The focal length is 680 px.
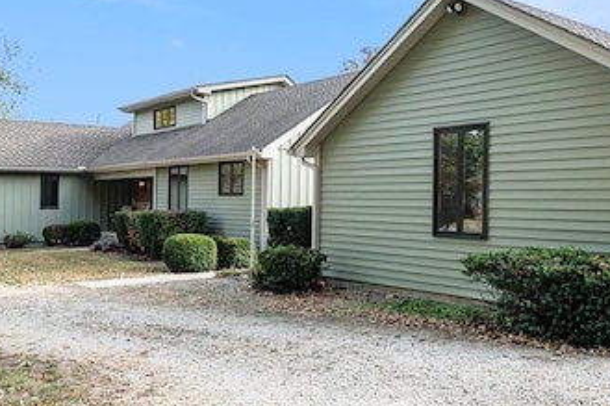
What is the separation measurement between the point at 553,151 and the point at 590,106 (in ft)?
2.71

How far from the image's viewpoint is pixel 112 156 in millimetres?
25961

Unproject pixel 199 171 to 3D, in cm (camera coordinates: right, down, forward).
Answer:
(-305, -96, 2067)

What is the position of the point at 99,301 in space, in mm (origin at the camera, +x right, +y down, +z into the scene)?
(-3386, 1624, 12061)

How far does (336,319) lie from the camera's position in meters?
9.62

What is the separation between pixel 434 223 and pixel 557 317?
3.42 metres

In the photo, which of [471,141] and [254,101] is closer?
[471,141]

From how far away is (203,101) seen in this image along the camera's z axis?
77.1 ft

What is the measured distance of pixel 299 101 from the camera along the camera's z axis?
20.6 meters

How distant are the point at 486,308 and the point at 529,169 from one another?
2096 millimetres

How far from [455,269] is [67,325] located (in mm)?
5572

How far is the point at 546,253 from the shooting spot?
27.1 ft

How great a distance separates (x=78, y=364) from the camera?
24.3 feet

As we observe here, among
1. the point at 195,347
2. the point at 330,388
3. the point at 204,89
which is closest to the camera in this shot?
the point at 330,388

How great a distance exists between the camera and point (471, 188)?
10297 millimetres

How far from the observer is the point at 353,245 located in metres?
12.7

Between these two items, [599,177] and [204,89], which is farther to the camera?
[204,89]

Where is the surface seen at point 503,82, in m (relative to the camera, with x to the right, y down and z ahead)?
(2.94, -1.78, 9.70)

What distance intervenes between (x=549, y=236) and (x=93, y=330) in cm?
618

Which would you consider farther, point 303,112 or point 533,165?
point 303,112

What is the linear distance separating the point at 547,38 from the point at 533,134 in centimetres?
139

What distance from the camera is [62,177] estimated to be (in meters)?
26.8

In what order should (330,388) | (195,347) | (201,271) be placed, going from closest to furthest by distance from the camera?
(330,388) → (195,347) → (201,271)
